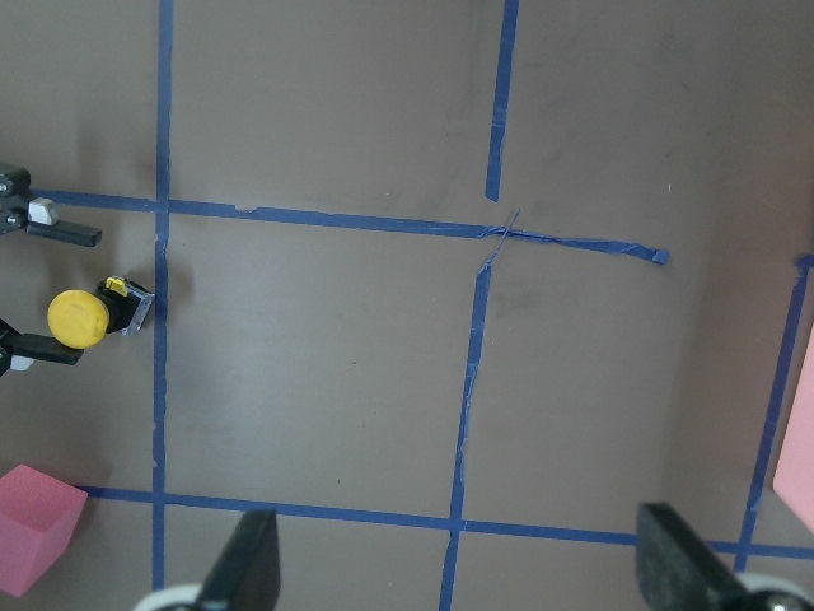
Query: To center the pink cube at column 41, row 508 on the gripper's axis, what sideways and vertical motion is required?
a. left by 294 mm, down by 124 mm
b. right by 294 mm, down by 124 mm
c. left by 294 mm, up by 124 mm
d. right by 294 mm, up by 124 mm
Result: a. left by 294 mm, down by 124 mm
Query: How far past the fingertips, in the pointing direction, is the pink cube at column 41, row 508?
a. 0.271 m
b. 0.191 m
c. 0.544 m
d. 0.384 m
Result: a. 0.271 m
